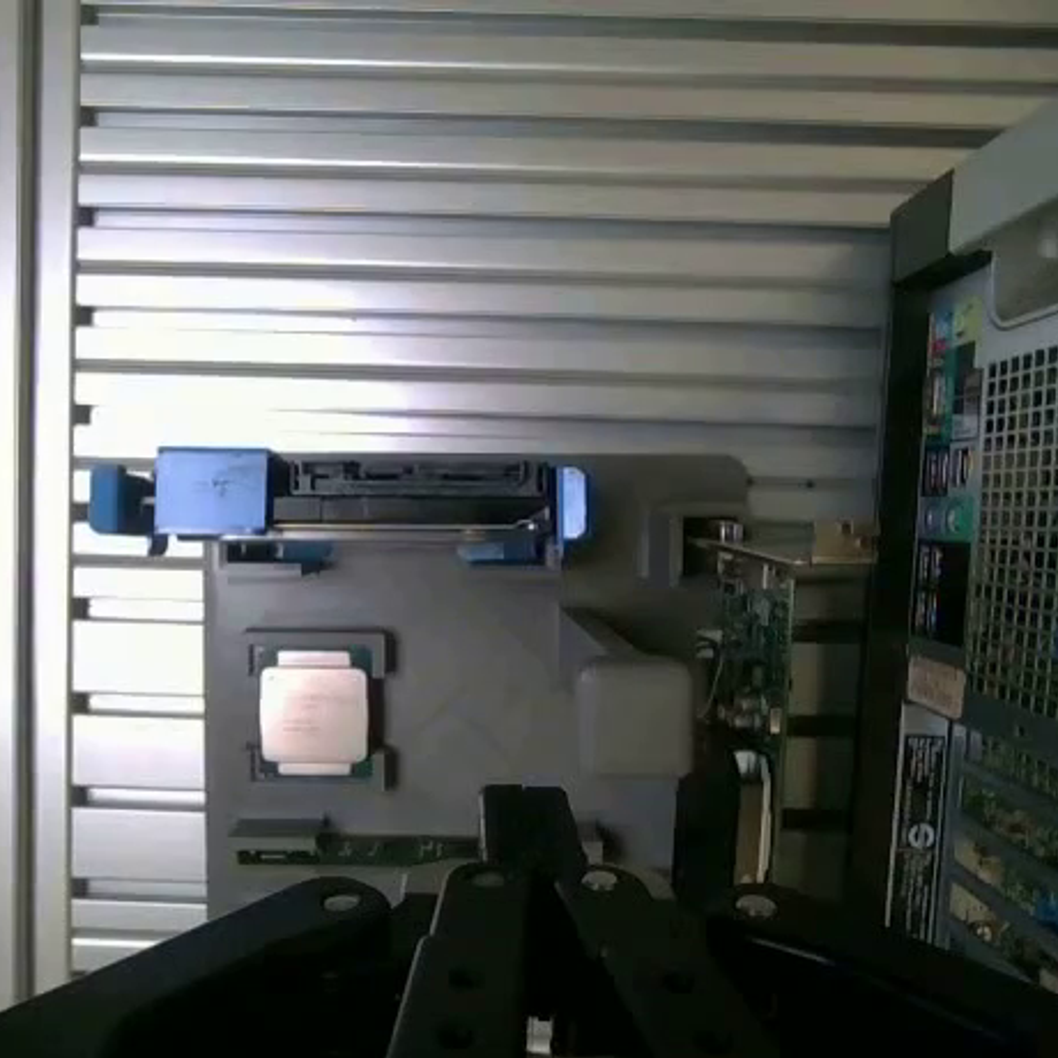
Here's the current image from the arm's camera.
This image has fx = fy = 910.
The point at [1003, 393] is 0.071 m above the table.
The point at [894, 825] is 0.019 m above the table.
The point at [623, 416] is 0.000 m above the table.
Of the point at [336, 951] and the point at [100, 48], the point at [100, 48] is lower.
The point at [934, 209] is 0.048 m above the table.
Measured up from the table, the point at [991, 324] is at 0.063 m.
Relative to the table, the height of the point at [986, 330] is 0.060 m.
